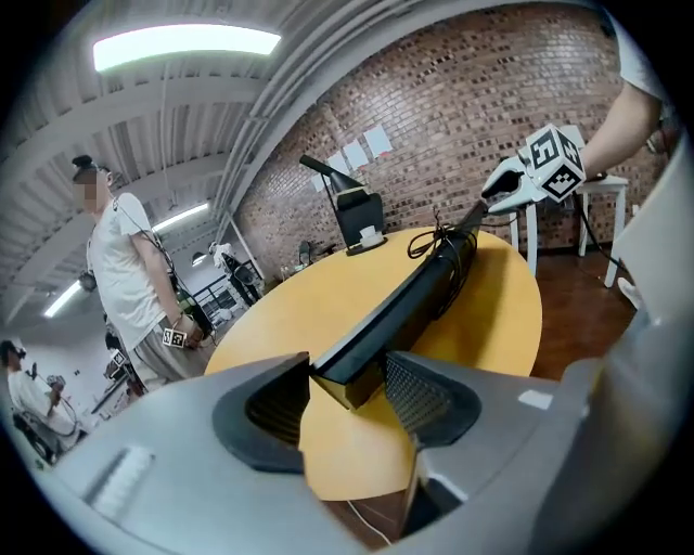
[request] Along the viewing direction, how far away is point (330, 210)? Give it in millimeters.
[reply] It's about 2208 millimeters away.
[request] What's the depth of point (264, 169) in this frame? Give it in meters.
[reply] Somewhere near 2.501 meters.
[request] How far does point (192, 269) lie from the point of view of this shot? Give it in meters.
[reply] I'd estimate 3.950 meters.
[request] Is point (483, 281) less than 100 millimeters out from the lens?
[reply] no
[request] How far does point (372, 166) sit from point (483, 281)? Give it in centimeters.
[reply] Straight line: 176.8 centimeters.
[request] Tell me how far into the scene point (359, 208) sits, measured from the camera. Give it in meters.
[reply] It's about 1.529 meters away.
